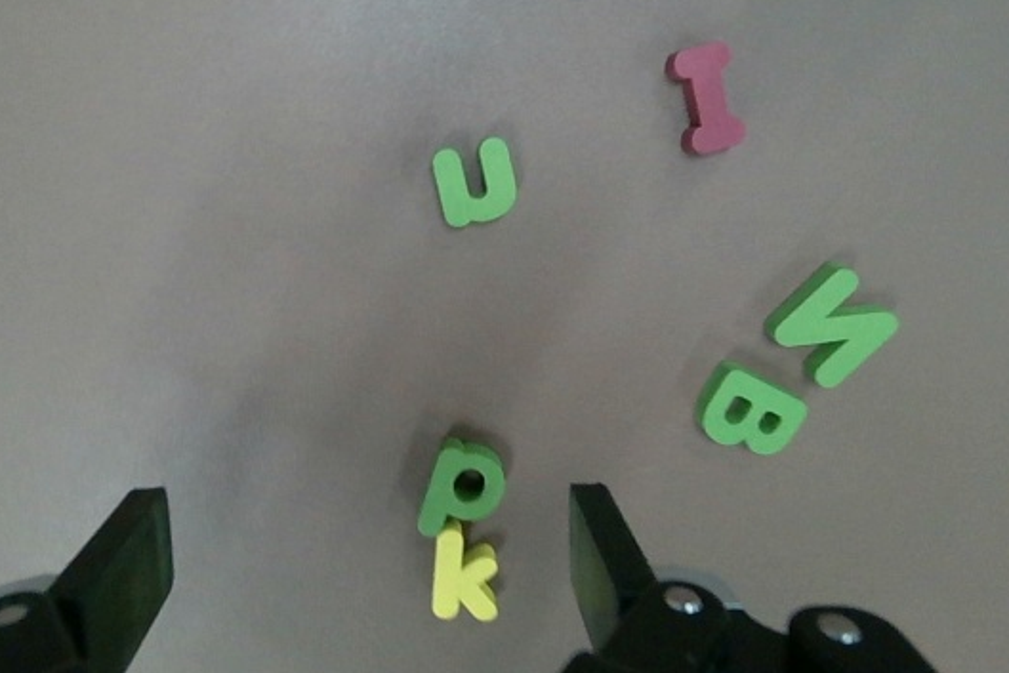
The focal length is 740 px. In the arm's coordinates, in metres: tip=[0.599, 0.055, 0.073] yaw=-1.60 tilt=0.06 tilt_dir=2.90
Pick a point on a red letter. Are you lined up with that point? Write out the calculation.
Red letter: pixel (706, 98)
Spot straight below the gripper: (387, 374)
Gap right in the image ≈ 0.096 m
Gap up in the image ≈ 0.088 m
Image right, in the arm's axes = (cos(yaw), sin(yaw)) = (cos(-1.60), sin(-1.60)) = (-0.029, -1.000)
Image up, in the arm's axes = (-sin(yaw), cos(yaw)) = (1.000, -0.029)
Move = gap right · image right + gap up · image up = 0.096 · (-0.029, -1.000) + 0.088 · (1.000, -0.029) = (0.085, -0.099) m
Goal = tip + move = (0.599, 0.055) + (0.085, -0.099) = (0.684, -0.044) m
Length of the move = √(0.085² + (-0.099)²) = 0.130 m
Lined up (within 0.02 m)? 0.130 ≥ 0.02, so no
